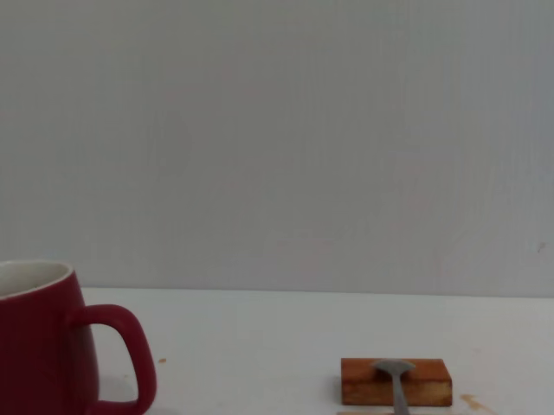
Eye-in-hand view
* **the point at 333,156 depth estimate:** 18.4in
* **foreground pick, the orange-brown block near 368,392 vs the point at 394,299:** the orange-brown block near 368,392
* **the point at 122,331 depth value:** 10.0in
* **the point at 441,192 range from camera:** 18.1in
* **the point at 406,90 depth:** 17.5in
